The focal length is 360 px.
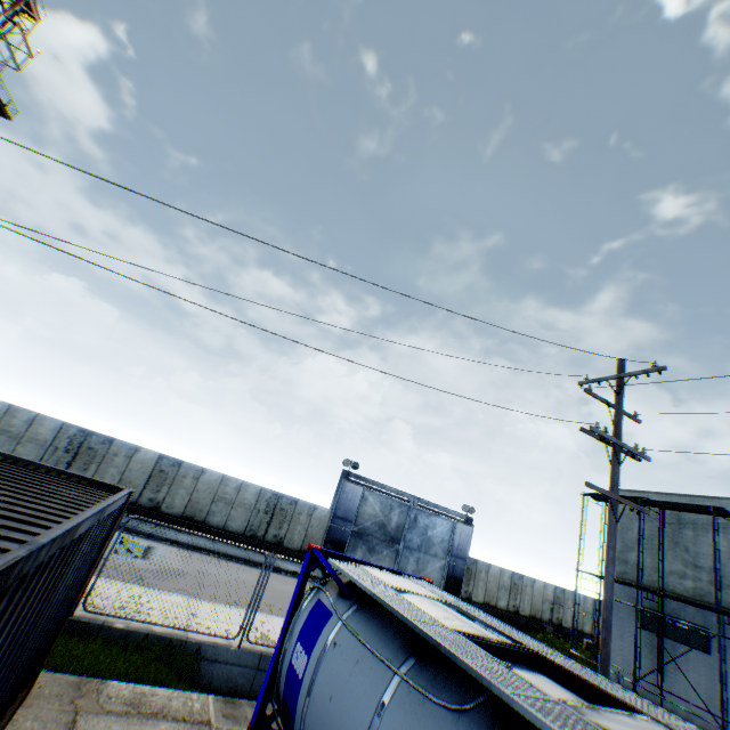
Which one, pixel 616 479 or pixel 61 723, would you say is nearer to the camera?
pixel 61 723

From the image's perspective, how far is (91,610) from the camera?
8.07 metres

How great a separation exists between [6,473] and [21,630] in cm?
263

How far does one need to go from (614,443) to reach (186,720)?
10.6m

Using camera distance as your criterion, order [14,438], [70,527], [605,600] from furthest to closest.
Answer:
[14,438], [605,600], [70,527]

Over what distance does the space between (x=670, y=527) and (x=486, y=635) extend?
22.1m

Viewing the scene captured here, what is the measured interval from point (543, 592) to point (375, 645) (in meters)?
33.2

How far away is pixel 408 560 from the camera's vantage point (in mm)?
25609

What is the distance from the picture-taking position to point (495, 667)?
3408 mm

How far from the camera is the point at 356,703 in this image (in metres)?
4.21

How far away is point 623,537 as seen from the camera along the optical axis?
21547 mm

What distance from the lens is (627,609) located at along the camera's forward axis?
65.7 feet

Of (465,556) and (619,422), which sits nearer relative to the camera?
(619,422)

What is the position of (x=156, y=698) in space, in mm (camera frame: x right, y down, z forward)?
(-3576, 5731, 6270)

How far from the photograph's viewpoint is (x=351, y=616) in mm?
5398

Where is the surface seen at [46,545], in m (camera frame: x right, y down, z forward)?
(-2.30, 1.31, 2.64)

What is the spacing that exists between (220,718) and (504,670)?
5.78m

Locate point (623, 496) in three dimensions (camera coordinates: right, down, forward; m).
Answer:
(14.22, 7.25, 20.09)

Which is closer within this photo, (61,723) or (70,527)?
(70,527)

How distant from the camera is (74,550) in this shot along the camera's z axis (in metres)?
3.89

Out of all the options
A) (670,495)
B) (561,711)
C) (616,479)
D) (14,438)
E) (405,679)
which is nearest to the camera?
(561,711)

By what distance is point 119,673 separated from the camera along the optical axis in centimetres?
659

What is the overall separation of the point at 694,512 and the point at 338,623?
21.6 m
